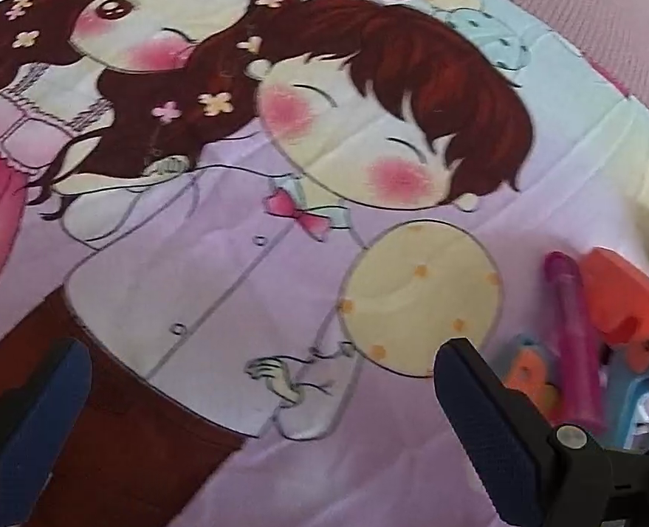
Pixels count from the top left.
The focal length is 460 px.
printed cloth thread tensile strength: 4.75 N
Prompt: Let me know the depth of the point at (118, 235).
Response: 5.8 inches

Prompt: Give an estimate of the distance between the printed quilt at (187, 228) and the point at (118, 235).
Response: 1.0 inches

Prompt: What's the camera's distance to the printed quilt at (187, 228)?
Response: 6.1 inches

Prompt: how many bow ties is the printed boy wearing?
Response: Just one

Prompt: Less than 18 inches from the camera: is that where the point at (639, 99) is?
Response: Yes

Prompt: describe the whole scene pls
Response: A lilac fabric with a cartoon boy and girl printed on it fills most of the view. A magenta stick-shaped item and some orange and blue plastic pieces are bunched together on the right. Two dark gripper fingers reach in from the bottom left and bottom right.

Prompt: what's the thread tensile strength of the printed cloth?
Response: The printed cloth's thread tensile strength is 4.75 N.

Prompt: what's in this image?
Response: A wrist-camera view of a pastel cloth printed with cartoon children, with some colorful plastic items at the right and dark gripper jaws along the bottom.

